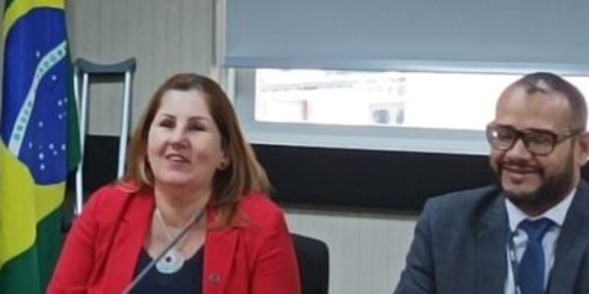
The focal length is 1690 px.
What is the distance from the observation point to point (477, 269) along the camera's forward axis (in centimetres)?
331

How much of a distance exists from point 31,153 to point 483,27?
1404 mm

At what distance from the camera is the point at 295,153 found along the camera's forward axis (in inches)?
201

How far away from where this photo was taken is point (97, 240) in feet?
11.4

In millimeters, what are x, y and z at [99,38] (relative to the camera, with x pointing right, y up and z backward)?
(-613, 340, -5290)

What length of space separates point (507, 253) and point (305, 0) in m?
1.97

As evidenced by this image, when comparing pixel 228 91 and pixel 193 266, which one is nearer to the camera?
pixel 193 266

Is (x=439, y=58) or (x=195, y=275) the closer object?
(x=195, y=275)

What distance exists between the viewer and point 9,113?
5.11m

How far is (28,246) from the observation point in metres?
5.07

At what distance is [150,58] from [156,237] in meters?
1.82

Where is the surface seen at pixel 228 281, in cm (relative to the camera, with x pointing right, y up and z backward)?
(-13, -27, -342)

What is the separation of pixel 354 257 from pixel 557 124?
1892 mm

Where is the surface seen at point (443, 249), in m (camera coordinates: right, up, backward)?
(0.29, -0.20, -3.35)

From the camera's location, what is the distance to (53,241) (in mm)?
5141

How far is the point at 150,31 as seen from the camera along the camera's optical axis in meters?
5.25

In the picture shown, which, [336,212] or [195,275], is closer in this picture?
[195,275]

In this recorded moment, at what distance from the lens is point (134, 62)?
5245 millimetres

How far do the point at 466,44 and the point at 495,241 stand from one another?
5.78 feet

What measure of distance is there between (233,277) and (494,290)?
1.72 ft

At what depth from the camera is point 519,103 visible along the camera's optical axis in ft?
10.8
